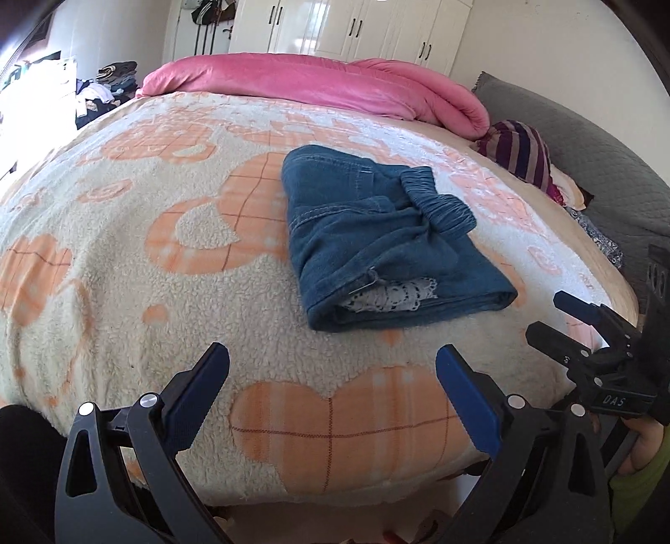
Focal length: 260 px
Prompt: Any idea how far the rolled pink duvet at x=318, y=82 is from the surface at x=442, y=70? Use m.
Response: 2.522 metres.

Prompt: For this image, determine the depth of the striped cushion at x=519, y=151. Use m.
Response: 0.826 metres.

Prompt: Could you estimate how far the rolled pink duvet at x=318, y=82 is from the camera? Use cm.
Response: 68.1 centimetres.

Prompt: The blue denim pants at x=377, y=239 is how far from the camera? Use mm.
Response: 140 millimetres.

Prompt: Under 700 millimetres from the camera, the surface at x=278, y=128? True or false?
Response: True.

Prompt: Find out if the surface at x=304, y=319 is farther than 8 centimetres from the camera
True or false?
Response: True.

